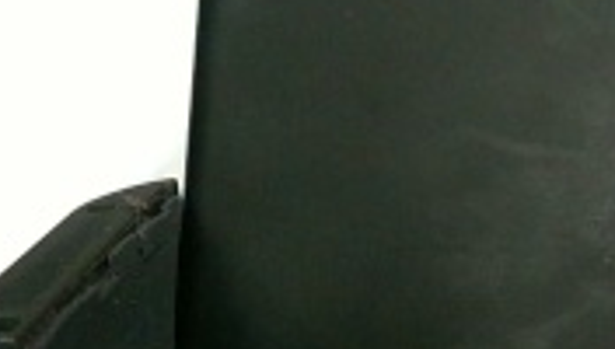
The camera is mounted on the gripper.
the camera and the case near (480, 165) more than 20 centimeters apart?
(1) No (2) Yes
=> (1)
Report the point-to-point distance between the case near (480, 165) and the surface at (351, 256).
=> 1.8 centimeters
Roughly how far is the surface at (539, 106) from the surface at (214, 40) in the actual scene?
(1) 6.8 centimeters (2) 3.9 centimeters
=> (2)
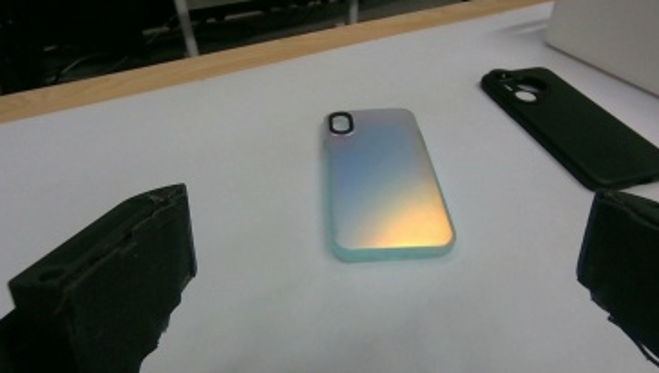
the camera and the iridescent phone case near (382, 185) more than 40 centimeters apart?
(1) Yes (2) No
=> (2)
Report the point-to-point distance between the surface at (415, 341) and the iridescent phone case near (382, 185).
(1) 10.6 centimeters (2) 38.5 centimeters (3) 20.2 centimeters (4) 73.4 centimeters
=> (1)
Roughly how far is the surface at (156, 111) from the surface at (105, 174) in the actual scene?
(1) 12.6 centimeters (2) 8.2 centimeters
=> (2)
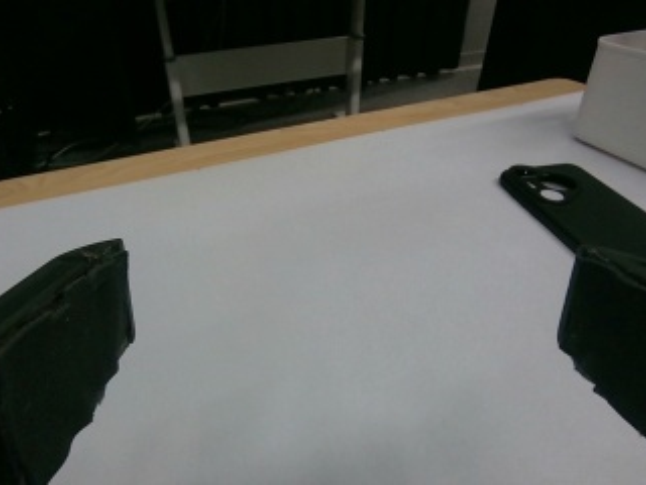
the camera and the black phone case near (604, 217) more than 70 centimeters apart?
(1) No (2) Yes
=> (1)
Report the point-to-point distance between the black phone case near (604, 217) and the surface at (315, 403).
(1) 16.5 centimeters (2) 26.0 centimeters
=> (2)
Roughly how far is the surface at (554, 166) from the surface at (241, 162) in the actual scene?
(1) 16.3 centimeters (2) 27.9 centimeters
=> (2)
